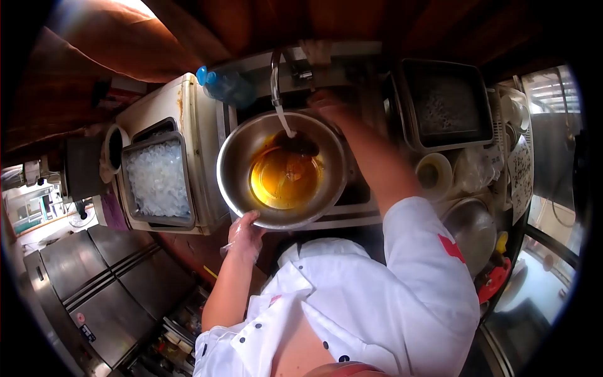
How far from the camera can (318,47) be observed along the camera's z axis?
454 mm

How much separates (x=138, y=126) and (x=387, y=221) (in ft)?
2.814

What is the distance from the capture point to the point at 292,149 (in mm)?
711

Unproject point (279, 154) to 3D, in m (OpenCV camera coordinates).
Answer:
(-0.057, -0.094, 0.710)

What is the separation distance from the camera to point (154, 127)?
0.542 metres

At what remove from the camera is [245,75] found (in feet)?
1.810

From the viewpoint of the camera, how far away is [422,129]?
46.7 cm

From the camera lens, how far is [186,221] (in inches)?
21.11

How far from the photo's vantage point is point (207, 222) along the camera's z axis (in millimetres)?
618

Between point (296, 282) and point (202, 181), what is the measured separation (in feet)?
1.546

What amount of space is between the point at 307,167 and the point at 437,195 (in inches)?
19.06

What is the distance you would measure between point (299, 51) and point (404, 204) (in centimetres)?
49.7

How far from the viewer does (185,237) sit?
1.747 m

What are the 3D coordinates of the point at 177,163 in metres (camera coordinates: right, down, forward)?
(-0.361, -0.051, 0.510)

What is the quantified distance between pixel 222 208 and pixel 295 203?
29.9 centimetres

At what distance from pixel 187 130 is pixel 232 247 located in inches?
16.48

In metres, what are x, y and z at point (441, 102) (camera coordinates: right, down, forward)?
(0.474, -0.251, 0.450)

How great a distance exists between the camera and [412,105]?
42.9 centimetres
